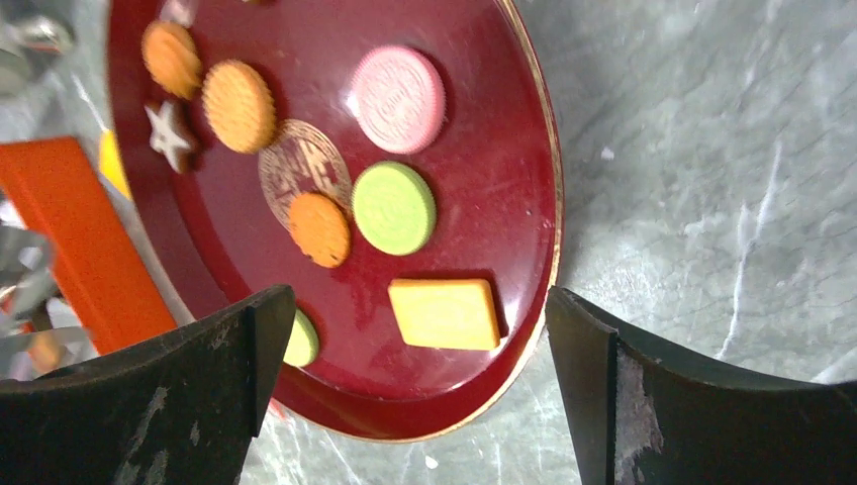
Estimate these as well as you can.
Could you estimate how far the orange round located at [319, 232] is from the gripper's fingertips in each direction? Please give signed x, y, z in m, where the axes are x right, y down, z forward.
(-0.058, -0.023, 0.092)
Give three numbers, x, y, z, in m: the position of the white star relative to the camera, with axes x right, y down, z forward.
(-0.174, -0.064, 0.281)
